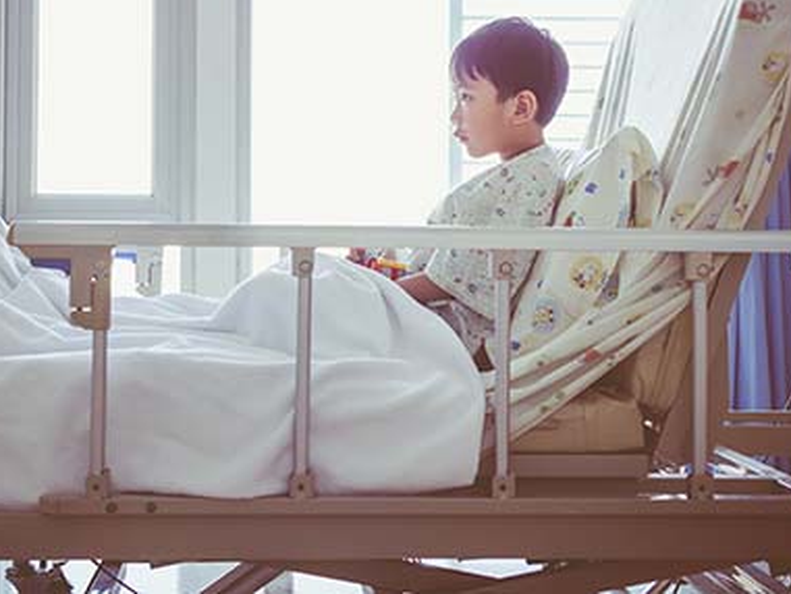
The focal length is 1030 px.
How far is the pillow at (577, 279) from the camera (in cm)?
136.4
